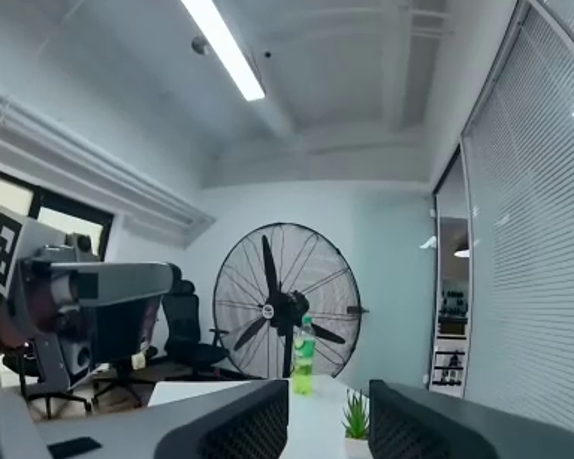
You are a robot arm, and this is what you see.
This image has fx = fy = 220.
Would you say the surface at column 420, row 211 sits under 5 metres away from the camera? (Y/N)

Y.

Distance, the surface at column 497, row 368 to the surface at column 204, row 350?

About 2.51 metres.

What's the range from the camera to the surface at column 247, row 139?

About 3.45 metres.

Need the farther of the surface at column 425, row 102 and the surface at column 497, row 368 from the camera.

The surface at column 425, row 102.

For my depth test, please say which of the surface at column 329, row 184 and the surface at column 447, row 263 is the farther object.

The surface at column 329, row 184.

distance from camera to the surface at column 204, row 350?

About 2.16 metres.

Please estimate how far the surface at column 247, row 139 lies from the surface at column 425, row 102.

About 2.51 metres.

What is the distance between the surface at column 420, row 211 and the surface at column 329, row 184, measured point to point?

About 1.11 metres.

